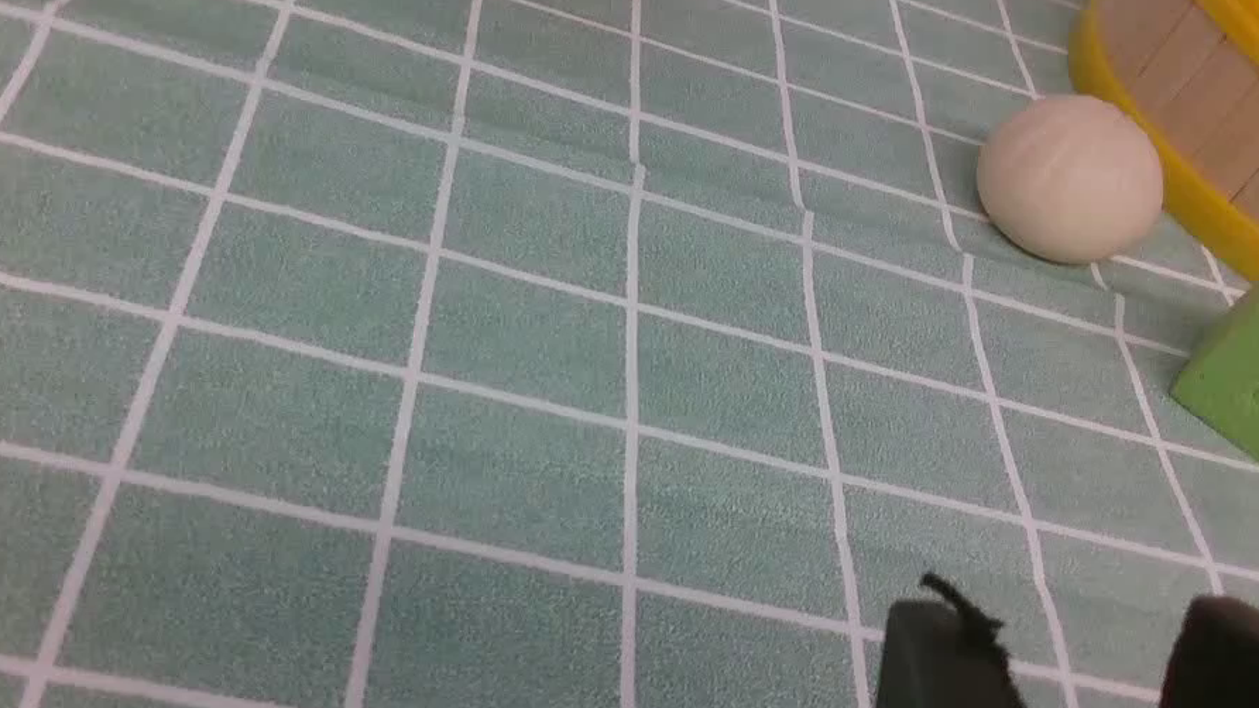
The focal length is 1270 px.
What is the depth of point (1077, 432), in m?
0.315
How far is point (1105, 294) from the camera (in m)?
0.361
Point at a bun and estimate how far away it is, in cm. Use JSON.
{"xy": [1069, 177], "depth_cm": 34.7}
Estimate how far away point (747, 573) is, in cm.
24.9
